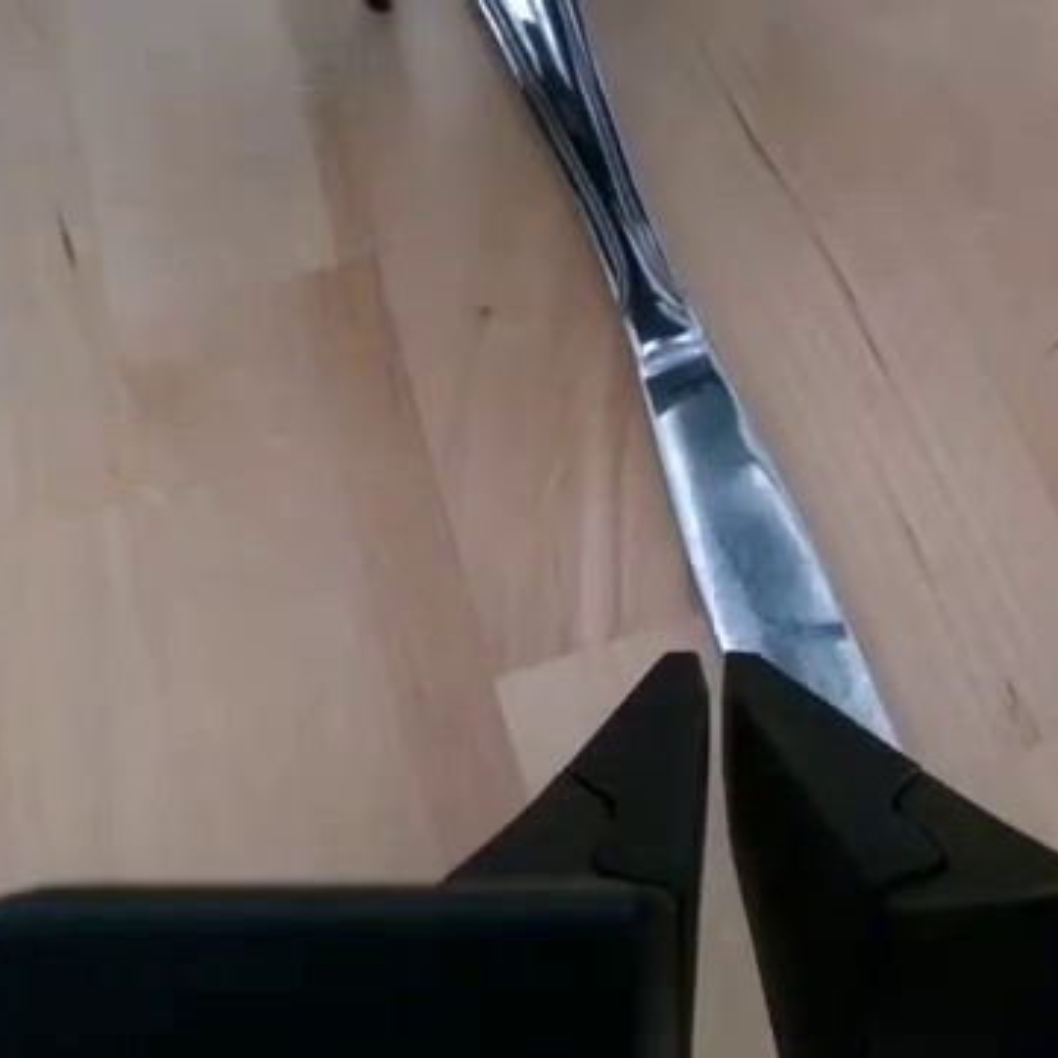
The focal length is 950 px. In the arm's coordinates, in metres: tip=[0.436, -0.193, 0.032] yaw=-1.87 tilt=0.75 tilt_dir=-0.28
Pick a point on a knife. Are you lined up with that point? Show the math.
Knife: at (768, 592)
Where the gripper would land, going straight down: (701, 753)
Offset right in the picture ≈ 0.010 m
Offset up in the picture ≈ 0.024 m
Picture right, in the arm's axes = (cos(yaw), sin(yaw)) = (cos(-1.87), sin(-1.87)) = (-0.295, -0.956)
Picture up, in the arm's axes = (-sin(yaw), cos(yaw)) = (0.956, -0.295)
Move = offset right · picture right + offset up · picture up = 0.010 · (-0.295, -0.956) + 0.024 · (0.956, -0.295) = (0.020, -0.017) m
Goal = tip + move = (0.436, -0.193) + (0.020, -0.017) = (0.456, -0.210) m
Distance to move = √(0.020² + (-0.017)²) = 0.026 m
Lined up (within 0.02 m)? 0.026 ≥ 0.02, so no
